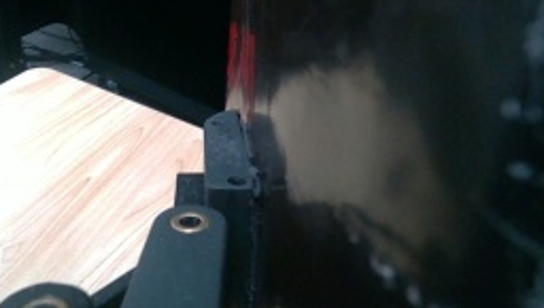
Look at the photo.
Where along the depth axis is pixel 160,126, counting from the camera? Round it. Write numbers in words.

fifty-one centimetres

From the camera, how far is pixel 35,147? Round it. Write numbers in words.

forty-four centimetres

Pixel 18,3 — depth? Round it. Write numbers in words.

one hundred thirty-two centimetres

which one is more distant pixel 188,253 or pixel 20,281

pixel 20,281

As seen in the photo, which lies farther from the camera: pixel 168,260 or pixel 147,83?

pixel 147,83

